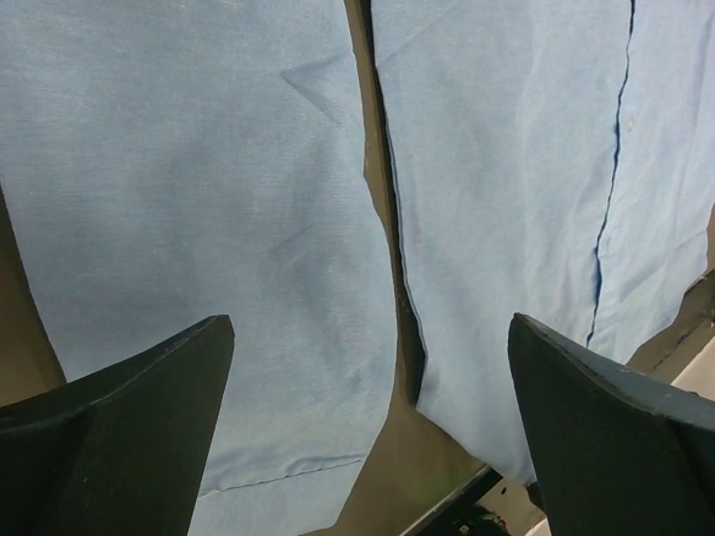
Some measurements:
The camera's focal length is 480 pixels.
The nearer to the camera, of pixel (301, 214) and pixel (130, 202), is pixel (130, 202).
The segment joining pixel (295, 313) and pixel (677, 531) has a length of 13 cm.
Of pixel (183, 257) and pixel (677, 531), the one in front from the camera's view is pixel (677, 531).
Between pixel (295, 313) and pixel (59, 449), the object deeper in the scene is pixel (295, 313).
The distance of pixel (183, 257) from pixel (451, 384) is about 19 cm.
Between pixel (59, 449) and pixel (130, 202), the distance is 9 cm.
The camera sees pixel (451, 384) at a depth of 28 cm.
